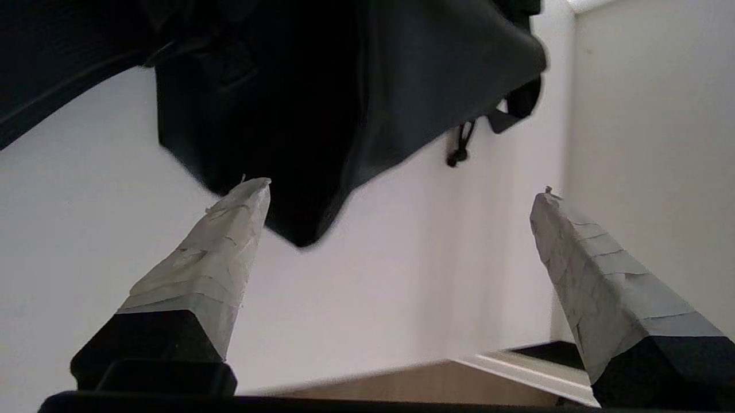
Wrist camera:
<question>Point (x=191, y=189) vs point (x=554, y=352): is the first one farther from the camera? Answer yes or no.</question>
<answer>No.</answer>
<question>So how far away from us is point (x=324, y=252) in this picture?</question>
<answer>21.0 cm.</answer>
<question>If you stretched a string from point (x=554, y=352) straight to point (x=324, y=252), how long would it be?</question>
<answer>35.9 cm.</answer>
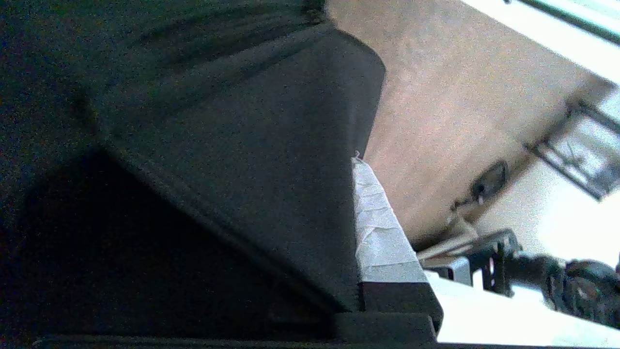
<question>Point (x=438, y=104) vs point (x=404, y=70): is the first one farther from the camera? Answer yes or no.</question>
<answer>Yes.</answer>
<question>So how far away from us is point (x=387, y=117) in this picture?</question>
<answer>79.2 cm.</answer>
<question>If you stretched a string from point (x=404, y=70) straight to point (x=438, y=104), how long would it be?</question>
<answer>23.1 cm.</answer>
